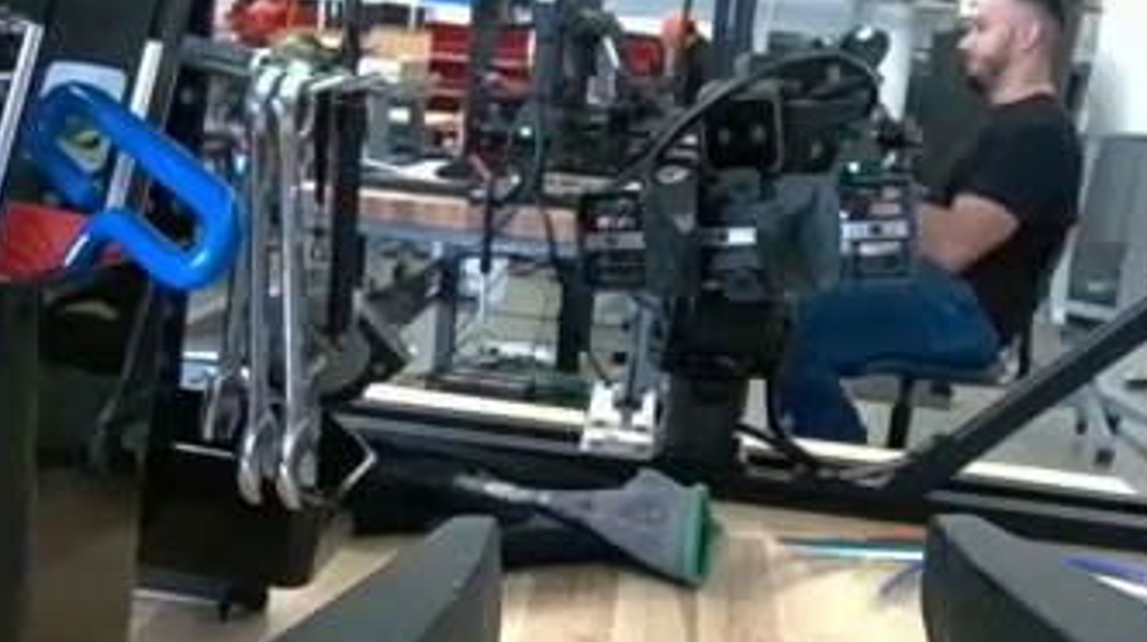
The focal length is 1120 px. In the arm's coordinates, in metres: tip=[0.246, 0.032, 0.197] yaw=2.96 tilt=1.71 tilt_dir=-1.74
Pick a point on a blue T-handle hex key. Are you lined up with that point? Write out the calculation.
Blue T-handle hex key: at (184, 267)
Where the gripper would land if lowered vertically: below the picture
Gap right in the picture ≈ -0.112 m
Gap up in the picture ≈ 0.149 m
Picture right, in the arm's axes = (cos(yaw), sin(yaw)) = (cos(2.96), sin(2.96)) = (-0.984, 0.181)
Picture up, in the arm's axes = (-sin(yaw), cos(yaw)) = (-0.181, -0.984)
Move = gap right × picture right + gap up × picture up = -0.112 × (-0.984, 0.181) + 0.149 × (-0.181, -0.984) = (0.083, -0.167) m
New position = tip + move = (0.246, 0.032) + (0.083, -0.167) = (0.329, -0.135) m
Length of the move = √(0.083² + (-0.167)²) = 0.186 m
Lined up (within 0.02 m)? 0.186 ≥ 0.02, so no
